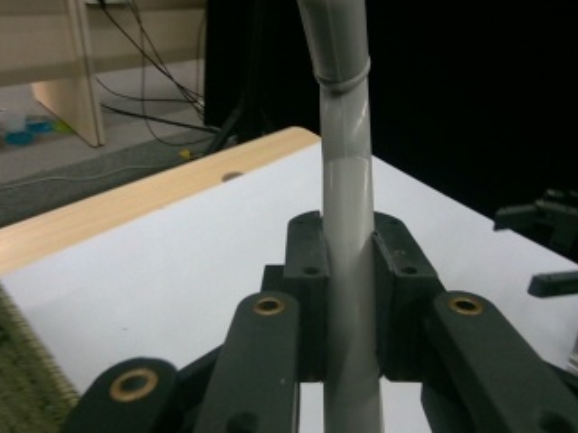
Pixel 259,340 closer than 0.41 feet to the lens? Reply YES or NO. YES
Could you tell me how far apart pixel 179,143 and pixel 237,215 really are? roughly 4.8 feet
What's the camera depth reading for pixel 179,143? roughly 6.2 feet
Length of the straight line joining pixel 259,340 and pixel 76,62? roughly 5.8 feet
